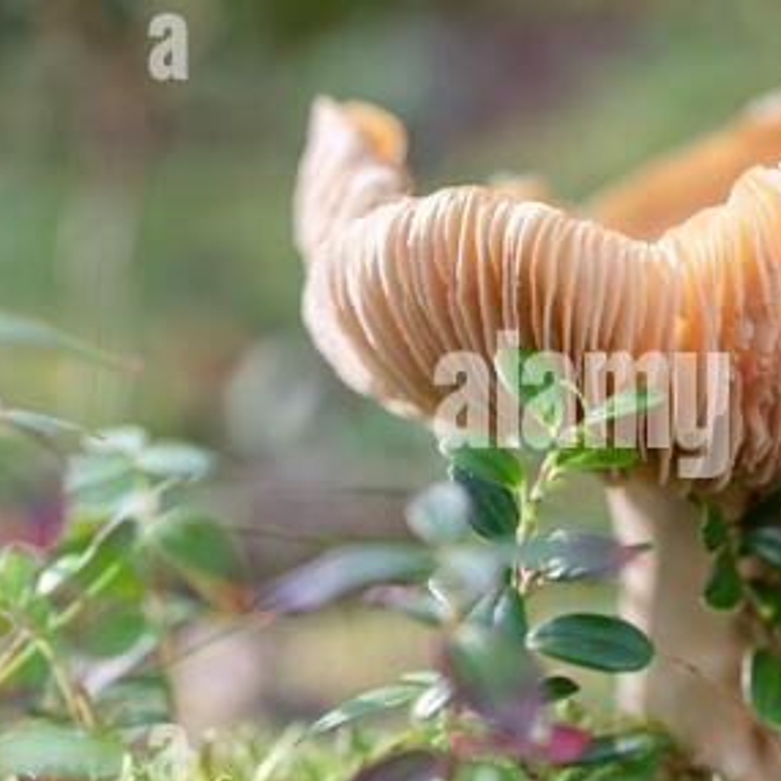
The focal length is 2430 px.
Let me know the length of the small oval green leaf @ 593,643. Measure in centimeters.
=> 1.3 centimeters
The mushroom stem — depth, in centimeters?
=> 30.8 centimeters
